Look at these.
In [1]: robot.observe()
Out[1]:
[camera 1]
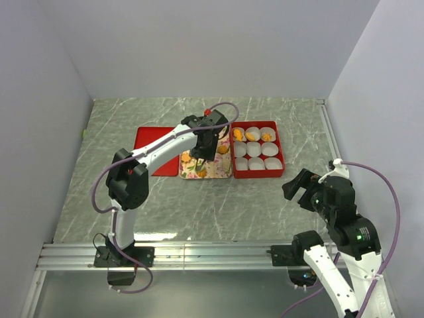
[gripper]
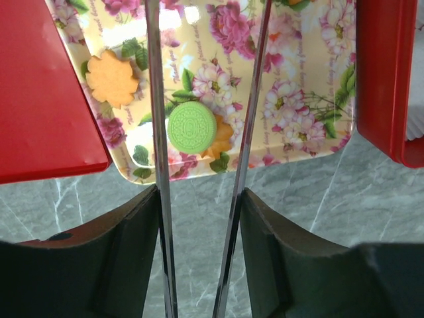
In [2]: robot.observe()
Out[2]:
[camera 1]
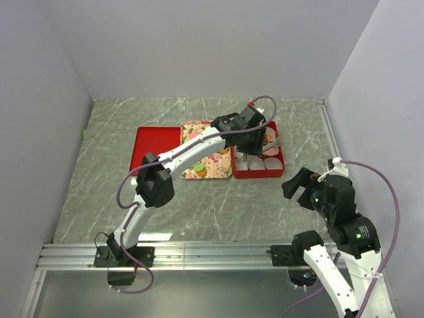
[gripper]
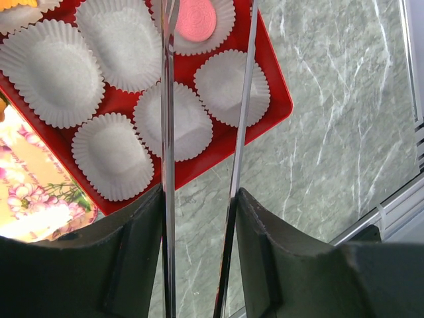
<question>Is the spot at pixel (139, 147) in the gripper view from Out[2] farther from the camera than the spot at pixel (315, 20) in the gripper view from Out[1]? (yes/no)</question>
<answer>yes</answer>
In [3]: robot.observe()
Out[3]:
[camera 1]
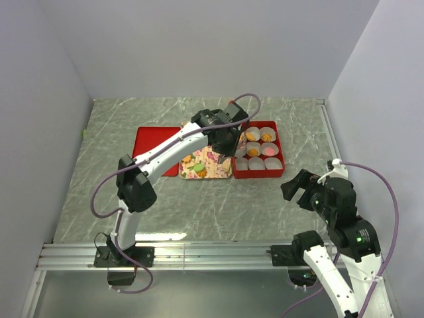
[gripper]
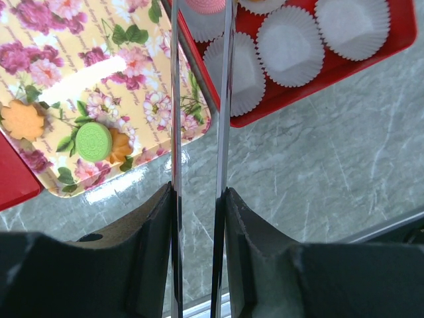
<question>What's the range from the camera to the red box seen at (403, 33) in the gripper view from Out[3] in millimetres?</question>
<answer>252 mm</answer>
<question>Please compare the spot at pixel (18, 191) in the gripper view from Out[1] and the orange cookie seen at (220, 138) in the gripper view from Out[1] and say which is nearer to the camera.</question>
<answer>the orange cookie seen at (220, 138) in the gripper view from Out[1]</answer>
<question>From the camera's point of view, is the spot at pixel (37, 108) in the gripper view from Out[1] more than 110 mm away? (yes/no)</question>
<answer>yes</answer>
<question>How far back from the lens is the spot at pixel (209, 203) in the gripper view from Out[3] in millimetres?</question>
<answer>351 mm</answer>
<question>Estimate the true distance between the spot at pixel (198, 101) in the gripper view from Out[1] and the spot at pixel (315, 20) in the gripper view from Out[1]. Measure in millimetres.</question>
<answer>107 mm</answer>
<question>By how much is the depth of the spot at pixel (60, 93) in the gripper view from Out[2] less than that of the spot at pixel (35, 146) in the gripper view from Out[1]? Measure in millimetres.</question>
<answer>44 mm</answer>
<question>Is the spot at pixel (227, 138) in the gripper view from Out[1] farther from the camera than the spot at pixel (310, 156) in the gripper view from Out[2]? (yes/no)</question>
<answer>no</answer>
